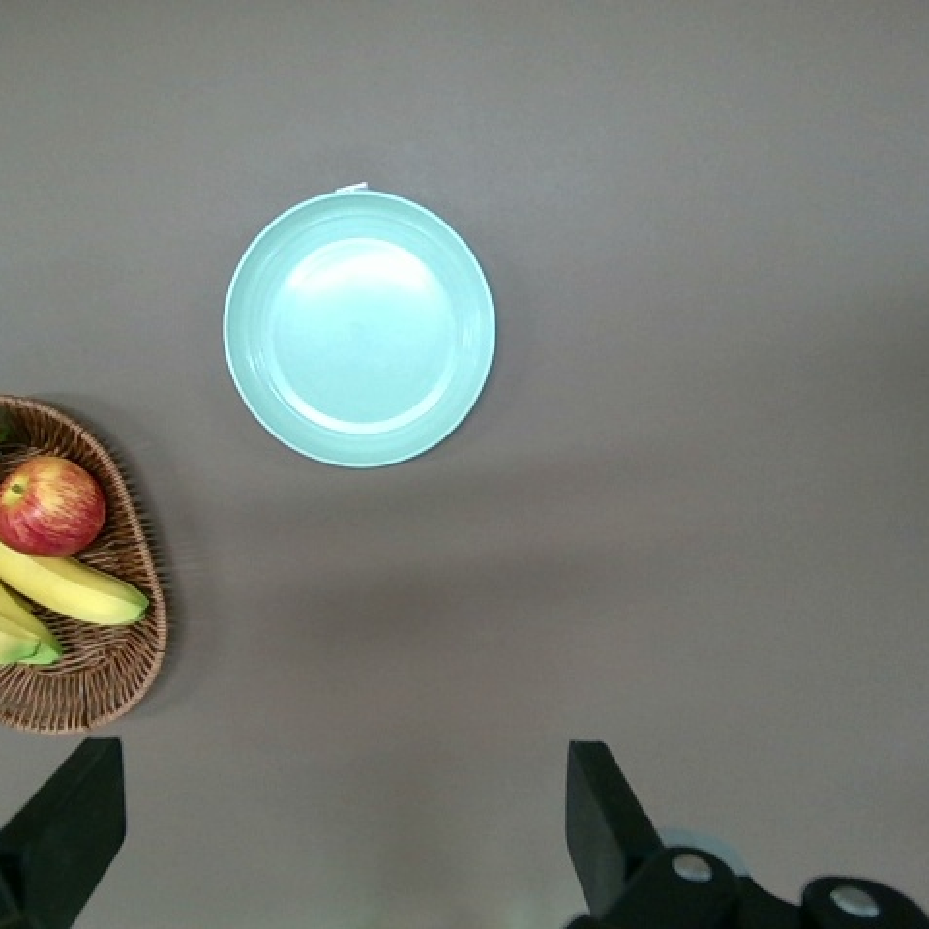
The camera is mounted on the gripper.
Held at the same distance in front of a wrist camera, which would block less of the view, the red-yellow apple or the mint-green plate at pixel (360, 328)? Format: JSON
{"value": "the red-yellow apple"}
If a printed copy of the photo were rotated by 180 degrees once, where would the red-yellow apple be, right or left? Format: JSON
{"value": "right"}
Would a person facing the camera need to reach to their left to get the wicker basket at pixel (107, 668)? Format: JSON
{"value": "no"}
